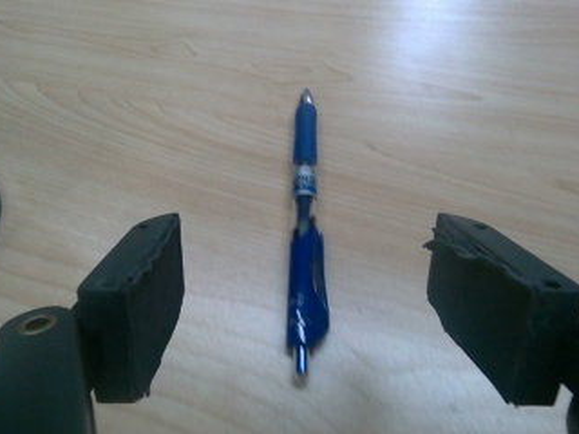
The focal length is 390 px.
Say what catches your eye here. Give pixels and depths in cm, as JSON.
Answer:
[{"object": "blue pen", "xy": [306, 143], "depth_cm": 19.3}]

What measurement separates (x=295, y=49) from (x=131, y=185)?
13.6cm

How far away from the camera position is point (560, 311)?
68 millimetres

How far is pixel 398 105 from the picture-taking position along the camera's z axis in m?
0.222

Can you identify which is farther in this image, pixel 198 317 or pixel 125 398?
pixel 198 317

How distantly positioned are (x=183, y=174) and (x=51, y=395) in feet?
0.504

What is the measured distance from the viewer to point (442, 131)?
0.694 feet

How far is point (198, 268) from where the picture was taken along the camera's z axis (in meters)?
0.168

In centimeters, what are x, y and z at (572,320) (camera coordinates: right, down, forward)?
(4.8, 1.8, 6.8)

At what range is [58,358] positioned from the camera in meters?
0.056

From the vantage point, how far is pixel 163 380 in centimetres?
14.3

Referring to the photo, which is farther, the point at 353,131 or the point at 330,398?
the point at 353,131

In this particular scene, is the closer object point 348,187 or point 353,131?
point 348,187

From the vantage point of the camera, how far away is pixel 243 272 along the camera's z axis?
16.7 centimetres

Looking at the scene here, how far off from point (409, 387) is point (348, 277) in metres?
0.047

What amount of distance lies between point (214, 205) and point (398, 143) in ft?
0.328

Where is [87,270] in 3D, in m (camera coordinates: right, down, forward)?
(-0.088, 0.023, 0.167)

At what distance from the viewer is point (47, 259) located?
169mm
